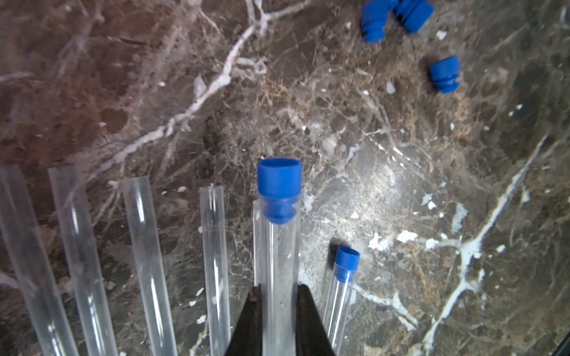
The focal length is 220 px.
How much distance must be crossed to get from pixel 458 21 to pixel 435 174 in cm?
10.4

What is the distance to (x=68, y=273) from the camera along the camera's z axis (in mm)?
140

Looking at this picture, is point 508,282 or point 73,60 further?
point 508,282

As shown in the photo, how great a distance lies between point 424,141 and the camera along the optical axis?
0.163 metres

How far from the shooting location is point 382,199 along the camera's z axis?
16.2 cm

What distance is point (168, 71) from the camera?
0.455 ft

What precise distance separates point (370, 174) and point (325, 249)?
61 millimetres

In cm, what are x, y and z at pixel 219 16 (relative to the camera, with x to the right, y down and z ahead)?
(-4.4, -10.0, 14.0)

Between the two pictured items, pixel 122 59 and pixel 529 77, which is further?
pixel 529 77

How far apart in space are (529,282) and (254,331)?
233mm

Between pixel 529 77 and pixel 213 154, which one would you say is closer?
pixel 213 154

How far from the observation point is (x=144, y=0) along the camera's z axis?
133 mm

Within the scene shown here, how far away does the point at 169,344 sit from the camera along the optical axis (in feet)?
0.498

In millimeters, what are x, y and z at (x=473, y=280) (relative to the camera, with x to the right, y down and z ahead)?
(145, 74, 176)

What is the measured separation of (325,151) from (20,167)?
0.663 feet

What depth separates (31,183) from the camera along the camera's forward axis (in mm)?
133

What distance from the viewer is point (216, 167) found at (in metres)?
0.147

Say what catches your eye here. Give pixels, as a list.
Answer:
- blue stopper (280, 186)
- clear test tube (278, 269)
